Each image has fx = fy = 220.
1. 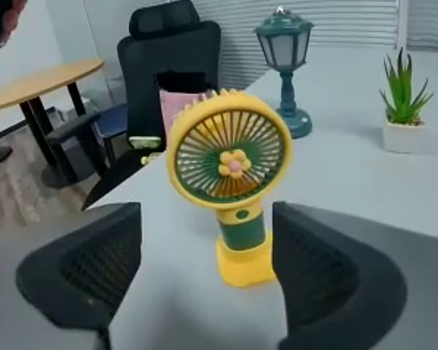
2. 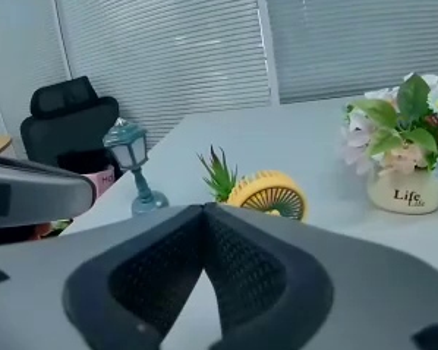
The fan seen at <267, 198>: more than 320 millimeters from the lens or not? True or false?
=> false
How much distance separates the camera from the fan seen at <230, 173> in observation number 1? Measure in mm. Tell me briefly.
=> Maybe 134 millimeters.
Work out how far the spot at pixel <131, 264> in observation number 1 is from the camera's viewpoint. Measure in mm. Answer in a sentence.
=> Its depth is about 94 millimeters.
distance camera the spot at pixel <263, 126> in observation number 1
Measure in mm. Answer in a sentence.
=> It's roughly 122 millimeters from the lens.
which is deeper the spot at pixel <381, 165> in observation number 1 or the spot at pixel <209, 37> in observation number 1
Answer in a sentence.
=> I think the spot at pixel <209, 37> in observation number 1.
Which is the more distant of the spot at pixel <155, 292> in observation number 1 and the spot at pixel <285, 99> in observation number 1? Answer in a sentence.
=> The spot at pixel <285, 99> in observation number 1 is deeper.
